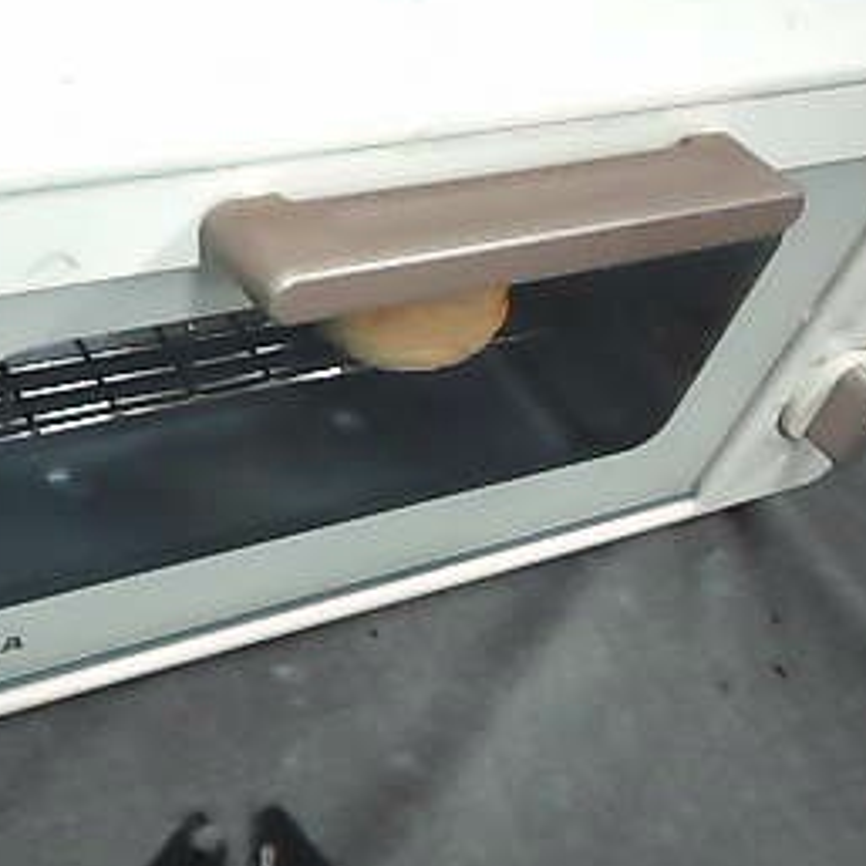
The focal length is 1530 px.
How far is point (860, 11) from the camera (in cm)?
36.9
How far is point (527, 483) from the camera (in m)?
0.450
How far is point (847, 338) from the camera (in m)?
0.458
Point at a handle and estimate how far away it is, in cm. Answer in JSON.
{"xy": [375, 251], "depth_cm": 28.8}
